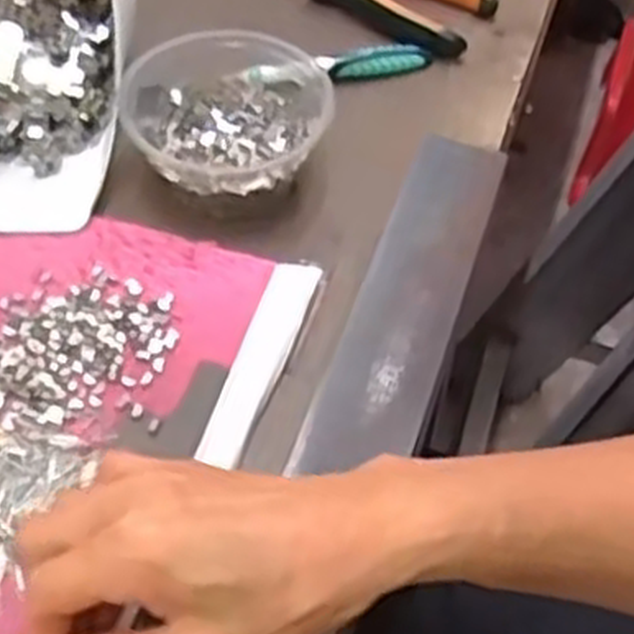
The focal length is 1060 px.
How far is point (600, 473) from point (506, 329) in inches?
31.75

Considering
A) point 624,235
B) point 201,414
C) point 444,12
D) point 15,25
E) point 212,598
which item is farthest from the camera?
point 624,235

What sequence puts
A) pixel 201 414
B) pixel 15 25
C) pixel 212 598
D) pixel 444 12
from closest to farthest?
pixel 212 598, pixel 201 414, pixel 15 25, pixel 444 12

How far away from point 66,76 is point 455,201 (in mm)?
216

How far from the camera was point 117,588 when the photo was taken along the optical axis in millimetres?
340

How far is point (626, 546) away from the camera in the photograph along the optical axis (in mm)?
369

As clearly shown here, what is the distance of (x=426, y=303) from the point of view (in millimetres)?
510

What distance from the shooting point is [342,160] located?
0.570 metres

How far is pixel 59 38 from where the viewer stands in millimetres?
565

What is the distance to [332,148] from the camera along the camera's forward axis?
0.574 meters

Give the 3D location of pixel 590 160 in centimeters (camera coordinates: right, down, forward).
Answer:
(40.6, -23.2, 155.6)

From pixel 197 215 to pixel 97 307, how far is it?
0.265 feet

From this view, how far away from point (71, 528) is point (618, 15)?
1.588 m

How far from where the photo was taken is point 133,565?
33.6 centimetres

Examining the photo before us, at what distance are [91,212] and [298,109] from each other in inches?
4.86

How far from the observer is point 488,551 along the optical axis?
1.172 ft

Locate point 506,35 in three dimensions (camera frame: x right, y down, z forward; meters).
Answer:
(0.119, -0.176, 0.652)

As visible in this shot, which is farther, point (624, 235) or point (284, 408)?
point (624, 235)

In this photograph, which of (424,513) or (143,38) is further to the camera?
(143,38)

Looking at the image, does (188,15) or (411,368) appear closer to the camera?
(411,368)

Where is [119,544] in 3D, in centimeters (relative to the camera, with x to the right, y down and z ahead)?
(-6.2, 7.1, 33.8)

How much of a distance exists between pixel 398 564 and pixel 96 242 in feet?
0.814

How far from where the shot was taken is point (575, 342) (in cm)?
116.0
